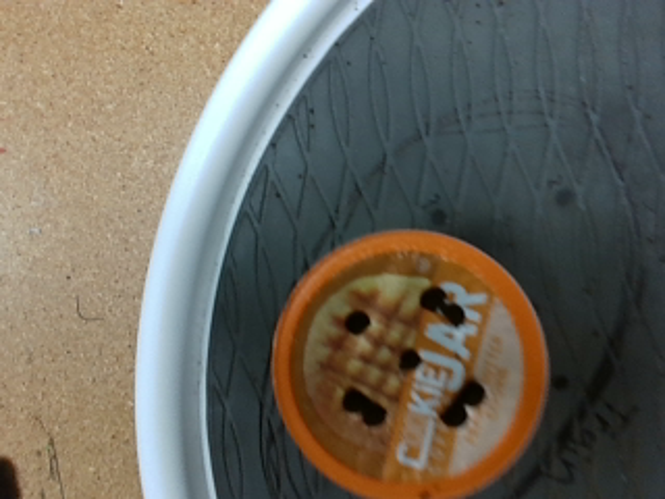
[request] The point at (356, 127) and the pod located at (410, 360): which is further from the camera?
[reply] the point at (356, 127)
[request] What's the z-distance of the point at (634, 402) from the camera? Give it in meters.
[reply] 0.159 meters
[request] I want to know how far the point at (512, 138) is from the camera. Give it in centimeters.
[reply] 15.6 centimeters
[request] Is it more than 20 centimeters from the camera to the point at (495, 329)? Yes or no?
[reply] no
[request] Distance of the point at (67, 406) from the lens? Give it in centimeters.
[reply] 36.0 centimeters
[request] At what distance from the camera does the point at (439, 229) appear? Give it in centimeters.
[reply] 15.9 centimeters
